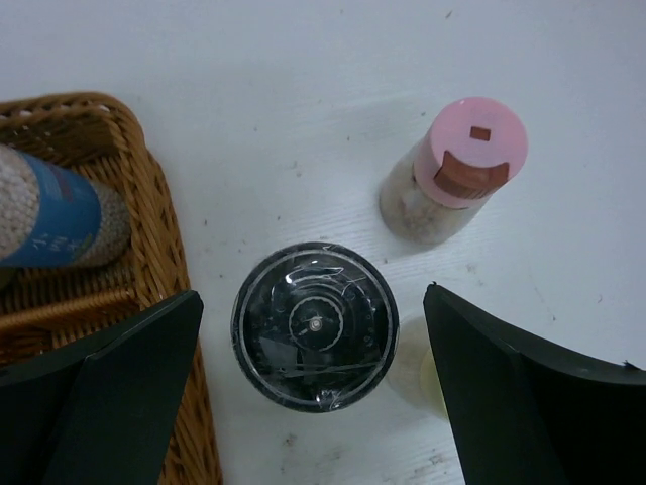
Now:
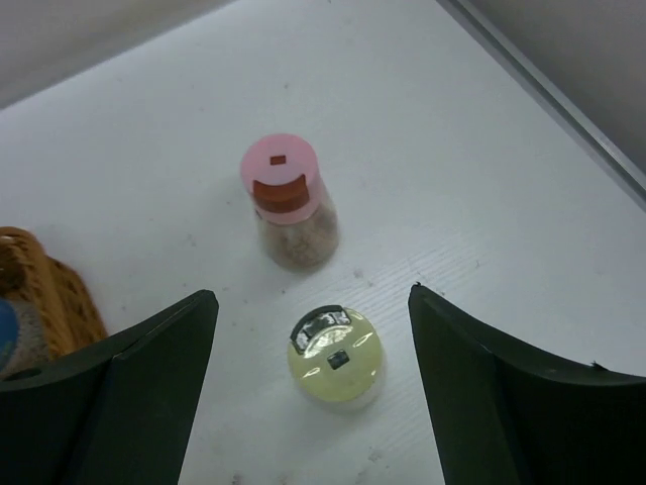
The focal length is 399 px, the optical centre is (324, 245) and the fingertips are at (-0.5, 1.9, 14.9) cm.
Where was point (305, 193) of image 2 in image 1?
[495, 188]
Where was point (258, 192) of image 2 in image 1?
[446, 166]
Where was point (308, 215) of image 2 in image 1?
[473, 206]
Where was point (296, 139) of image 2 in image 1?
[510, 117]
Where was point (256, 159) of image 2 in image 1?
[455, 123]
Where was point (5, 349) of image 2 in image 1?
[85, 242]
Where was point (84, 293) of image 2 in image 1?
[167, 194]
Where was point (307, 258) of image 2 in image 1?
[425, 233]
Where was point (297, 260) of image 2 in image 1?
[412, 231]
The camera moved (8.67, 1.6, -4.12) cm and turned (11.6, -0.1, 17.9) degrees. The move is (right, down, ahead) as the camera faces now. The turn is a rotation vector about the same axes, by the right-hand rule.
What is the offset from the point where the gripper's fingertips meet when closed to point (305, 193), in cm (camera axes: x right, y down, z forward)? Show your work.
Match in image 1: (495, 188)
Lens distortion: small
With the camera's turn undone = (495, 188) rotated by (-11.6, 0.1, -17.9) degrees = (479, 219)
Shift in x = 479 - 305 = 174 px
Pixels from centre = 479 - 324 = 155 px
Depth = (focal length · move right - pixels from centre · move ahead) / shift = (399 · 8.67 - 155 · (-4.12)) / 174 = (3459.33 - (-638.6)) / 174 = 4097.93 / 174 = 23.6 cm
Right of the camera = (x - centre x) · depth / focal length = (305 - 324) · 23.6 / 399 = -1.1 cm
Down from the camera = (y - centre y) · depth / focal length = (193 - 245) · 23.6 / 399 = -3.1 cm
From the fingertips = (right, down, depth) - fingertips = (-1.1, -3.1, 23.6) - (-0.5, 1.9, 14.9) = (-0.6, -5.0, 8.7) cm
Between the fingers? no
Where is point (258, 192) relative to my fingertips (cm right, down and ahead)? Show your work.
Match in image 1: (446, 166)
Lens distortion: small
With the camera's turn undone = (446, 166) rotated by (-11.6, 0.1, -17.9) degrees = (426, 214)
Shift in x = 426 - 258 = 168 px
Pixels from centre = 426 - 324 = 102 px
Depth = (focal length · move right - pixels from centre · move ahead) / shift = (399 · 8.67 - 102 · (-4.12)) / 168 = (3459.33 - (-420.24)) / 168 = 3879.57 / 168 = 23.1 cm
Right of the camera = (x - centre x) · depth / focal length = (258 - 324) · 23.1 / 399 = -3.8 cm
Down from the camera = (y - centre y) · depth / focal length = (192 - 245) · 23.1 / 399 = -3.1 cm
From the fingertips = (right, down, depth) - fingertips = (-3.8, -3.1, 23.1) - (-0.5, 1.9, 14.9) = (-3.3, -5.0, 8.2) cm
Between the fingers? no
